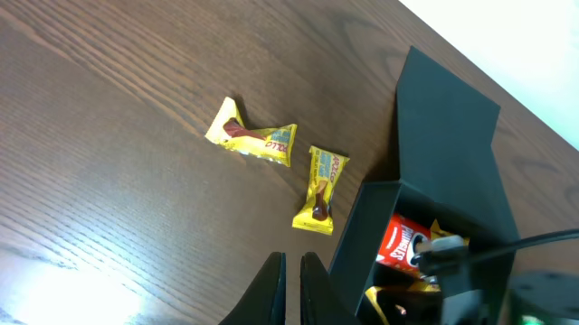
Q1. how far away is the spot at x=341, y=67 from the camera in this shot
A1. 42 centimetres from the camera.

Q2. Camera distance of the spot at x=549, y=16?
A2. It's about 39 centimetres away.

Q3. Work out how far the spot at x=175, y=45 is from the camera's viewpoint.
A3. About 35 centimetres.

